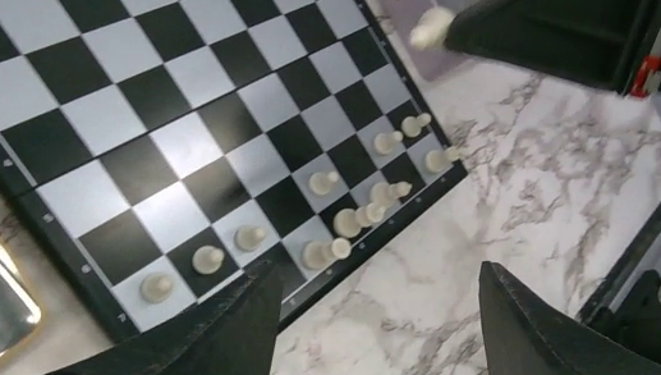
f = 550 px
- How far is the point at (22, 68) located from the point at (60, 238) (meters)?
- It's about 0.092 meters.
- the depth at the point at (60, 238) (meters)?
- 0.304 meters, roughly.
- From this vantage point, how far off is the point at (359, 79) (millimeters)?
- Estimated at 418 millimeters.
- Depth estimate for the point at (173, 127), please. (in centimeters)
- Roughly 34.4 centimeters from the viewpoint.
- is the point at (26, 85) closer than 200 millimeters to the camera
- no
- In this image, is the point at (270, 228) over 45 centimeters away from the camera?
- no
